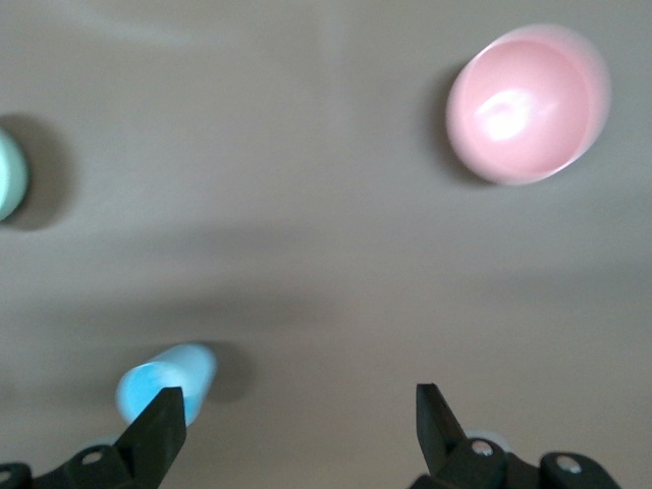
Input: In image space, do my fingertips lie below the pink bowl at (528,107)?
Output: Yes.
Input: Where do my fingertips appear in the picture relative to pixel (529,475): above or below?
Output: In the picture, the fingertips are above pixel (529,475).
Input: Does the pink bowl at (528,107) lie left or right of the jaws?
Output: Going by the photo, right.
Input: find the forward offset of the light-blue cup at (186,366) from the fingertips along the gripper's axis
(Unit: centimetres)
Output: 23.2 centimetres or so.
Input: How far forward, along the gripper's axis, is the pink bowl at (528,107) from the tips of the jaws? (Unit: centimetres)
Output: Roughly 26.0 centimetres.
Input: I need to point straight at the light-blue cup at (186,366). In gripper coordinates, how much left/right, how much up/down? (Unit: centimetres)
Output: The in-plane displacement from the gripper axis to the light-blue cup at (186,366) amounts to 13.3 centimetres left and 9.1 centimetres down.
